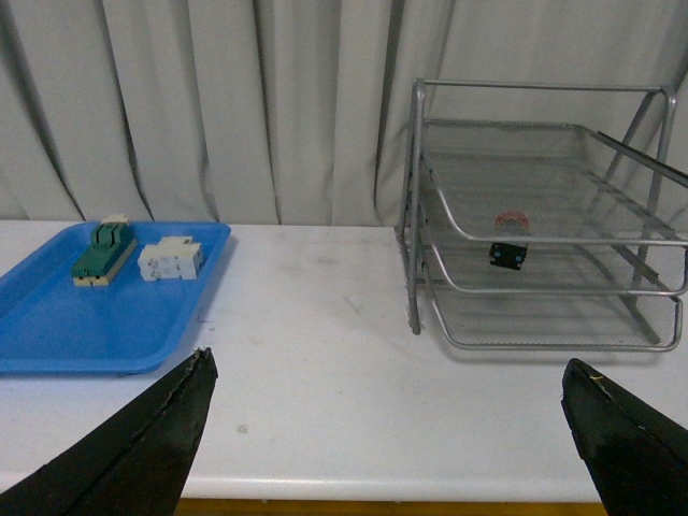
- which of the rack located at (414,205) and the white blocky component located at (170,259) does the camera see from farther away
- The white blocky component, I'd say.
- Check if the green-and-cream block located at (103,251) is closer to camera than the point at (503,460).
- No
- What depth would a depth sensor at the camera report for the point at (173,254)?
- Maybe 591 mm.
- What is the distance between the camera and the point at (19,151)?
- The point at (19,151) sits about 667 mm away.
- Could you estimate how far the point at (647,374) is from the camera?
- I'd estimate 461 mm.
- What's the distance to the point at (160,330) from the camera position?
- I'd say 512 mm.
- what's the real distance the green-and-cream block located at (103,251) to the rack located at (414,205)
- Estimated: 441 mm.
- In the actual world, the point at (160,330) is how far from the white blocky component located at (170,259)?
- Just about 117 mm.
